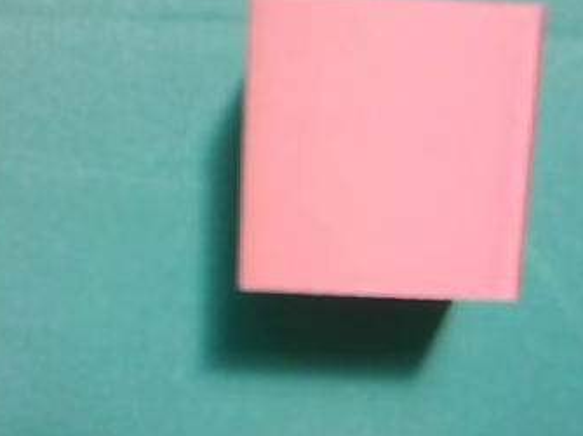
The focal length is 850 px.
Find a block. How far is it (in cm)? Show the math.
Position in the image: (392, 103)
Edge pixels: (245, 138), (531, 154)
Size in the image = √((531 - 245)² + (154 - 138)²) = 286 px
True size ≈ 3.0 cm
Distance = focal length · true size / size in the image = 850 · 3.0 / 286 = 8.9 cm
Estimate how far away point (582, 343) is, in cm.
12.1
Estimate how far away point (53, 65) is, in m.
0.114
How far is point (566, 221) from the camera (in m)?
0.118
